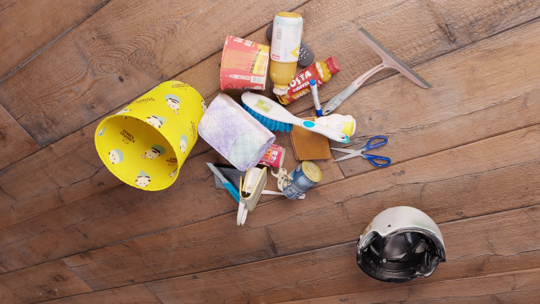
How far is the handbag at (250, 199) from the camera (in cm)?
115.5
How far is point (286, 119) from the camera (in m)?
0.98
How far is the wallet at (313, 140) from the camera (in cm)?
109.3
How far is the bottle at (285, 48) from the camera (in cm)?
92.1
